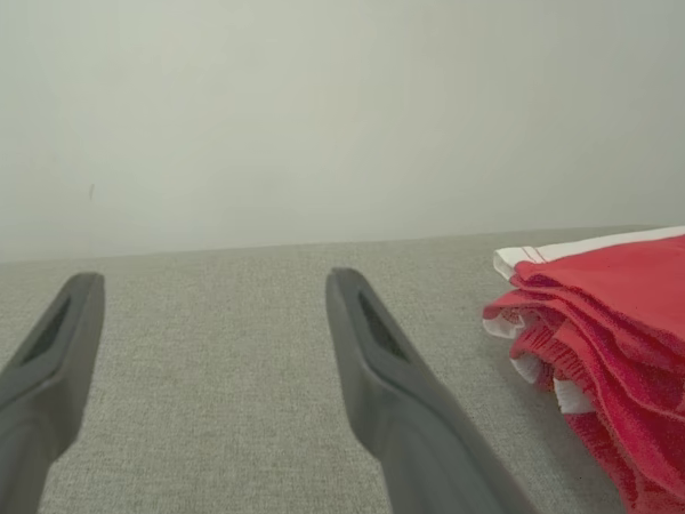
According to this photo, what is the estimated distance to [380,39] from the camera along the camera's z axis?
0.461m

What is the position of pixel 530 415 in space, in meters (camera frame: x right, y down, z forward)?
(0.076, 0.066, 0.256)

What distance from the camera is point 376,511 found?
0.661ft

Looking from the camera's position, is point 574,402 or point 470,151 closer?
point 574,402

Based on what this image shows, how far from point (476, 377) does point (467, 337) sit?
0.100ft

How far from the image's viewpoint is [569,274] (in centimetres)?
23.9

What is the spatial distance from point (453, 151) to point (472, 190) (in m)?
0.042

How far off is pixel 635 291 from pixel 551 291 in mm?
27

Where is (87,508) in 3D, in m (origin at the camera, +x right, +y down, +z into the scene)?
(-0.086, 0.086, 0.181)

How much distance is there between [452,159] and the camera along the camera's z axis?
20.45 inches

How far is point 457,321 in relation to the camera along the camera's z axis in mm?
310

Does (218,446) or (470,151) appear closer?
(218,446)

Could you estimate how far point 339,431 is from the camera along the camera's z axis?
0.229 meters

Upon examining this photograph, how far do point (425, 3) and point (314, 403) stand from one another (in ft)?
1.122

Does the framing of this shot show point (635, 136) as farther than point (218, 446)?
Yes

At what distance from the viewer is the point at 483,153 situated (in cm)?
51.9

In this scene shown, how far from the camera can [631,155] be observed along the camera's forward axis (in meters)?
0.526

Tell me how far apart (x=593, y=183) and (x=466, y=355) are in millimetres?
319

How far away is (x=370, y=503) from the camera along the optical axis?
204mm

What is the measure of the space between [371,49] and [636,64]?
0.209 meters

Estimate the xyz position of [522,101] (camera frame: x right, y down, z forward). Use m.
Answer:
(0.147, -0.130, 0.496)
